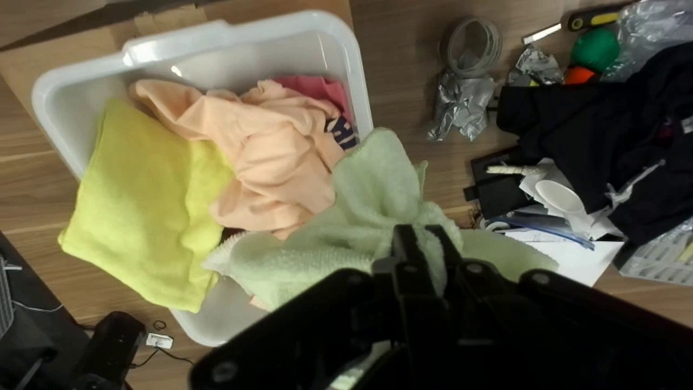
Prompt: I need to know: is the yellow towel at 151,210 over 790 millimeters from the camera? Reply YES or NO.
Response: NO.

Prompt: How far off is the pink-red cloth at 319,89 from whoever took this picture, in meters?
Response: 0.405

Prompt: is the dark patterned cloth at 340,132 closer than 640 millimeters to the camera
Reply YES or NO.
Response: YES.

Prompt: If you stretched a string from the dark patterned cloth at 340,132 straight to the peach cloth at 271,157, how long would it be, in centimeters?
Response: 7.6

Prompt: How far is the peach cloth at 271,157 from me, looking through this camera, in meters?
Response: 0.388

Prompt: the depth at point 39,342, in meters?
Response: 2.223

